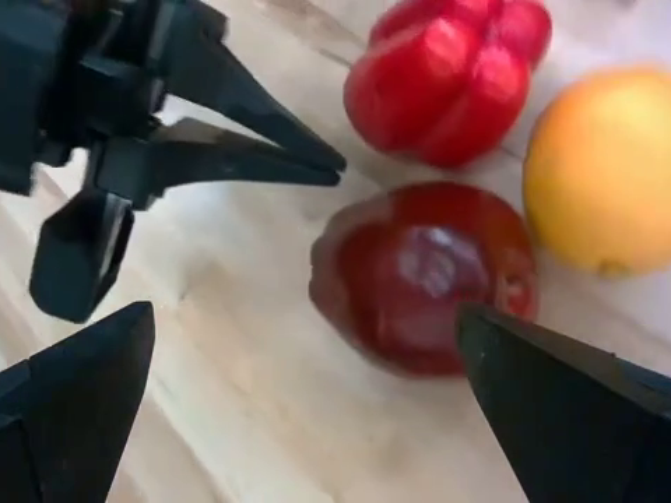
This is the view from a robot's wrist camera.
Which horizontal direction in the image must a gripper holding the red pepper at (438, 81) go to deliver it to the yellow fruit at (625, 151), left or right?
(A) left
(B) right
(B) right

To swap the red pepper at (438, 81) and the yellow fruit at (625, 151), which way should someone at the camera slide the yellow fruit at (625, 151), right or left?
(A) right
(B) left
(B) left

